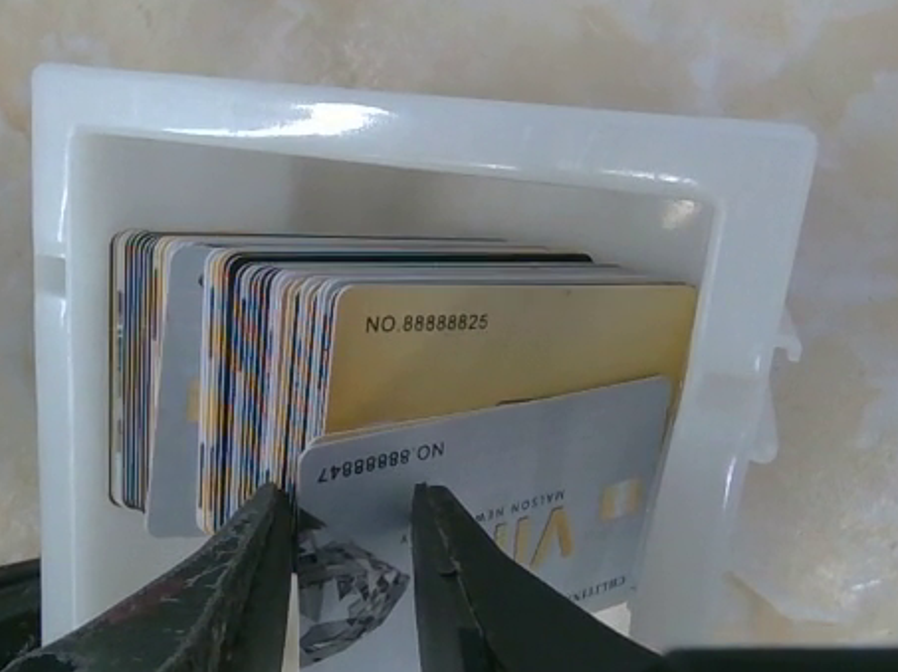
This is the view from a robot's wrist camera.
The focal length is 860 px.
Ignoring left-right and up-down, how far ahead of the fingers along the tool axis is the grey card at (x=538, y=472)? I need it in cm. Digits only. 1
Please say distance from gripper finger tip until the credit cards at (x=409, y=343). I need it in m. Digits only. 0.03
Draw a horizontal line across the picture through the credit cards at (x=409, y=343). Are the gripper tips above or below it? below
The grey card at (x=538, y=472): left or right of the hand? right
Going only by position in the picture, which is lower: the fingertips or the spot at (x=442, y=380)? the fingertips
